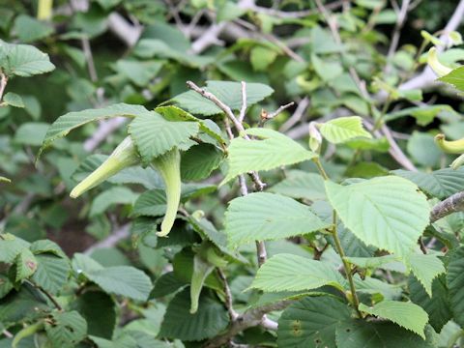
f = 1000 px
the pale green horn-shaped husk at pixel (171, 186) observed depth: 59.9 centimeters
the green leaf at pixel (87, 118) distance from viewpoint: 58.5 centimeters
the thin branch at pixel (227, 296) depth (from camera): 74.2 centimeters
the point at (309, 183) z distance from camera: 87.1 centimeters
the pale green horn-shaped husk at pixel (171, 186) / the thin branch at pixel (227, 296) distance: 16.9 centimeters
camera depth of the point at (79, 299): 79.9 centimeters
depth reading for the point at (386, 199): 53.7 centimeters
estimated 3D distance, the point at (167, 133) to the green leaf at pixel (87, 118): 4.9 centimeters
